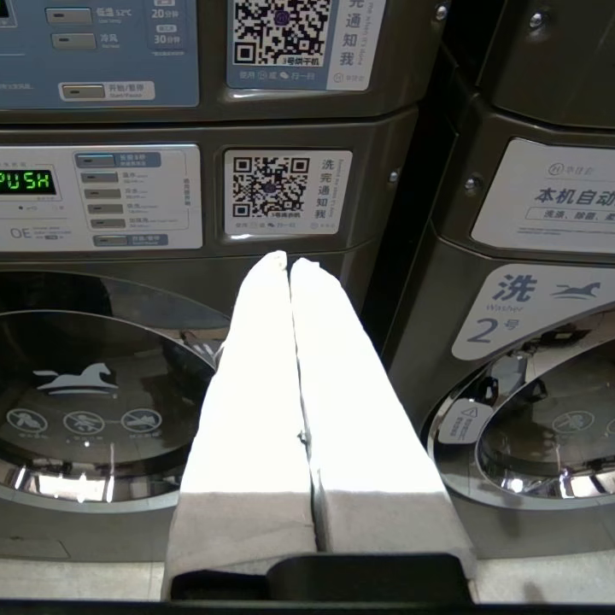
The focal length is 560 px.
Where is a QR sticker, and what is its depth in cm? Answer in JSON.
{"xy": [280, 26], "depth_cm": 36.4}
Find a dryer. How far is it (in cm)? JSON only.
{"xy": [583, 348], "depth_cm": 62.8}
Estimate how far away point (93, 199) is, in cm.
45.5
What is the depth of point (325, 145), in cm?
43.6
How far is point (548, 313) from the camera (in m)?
0.574
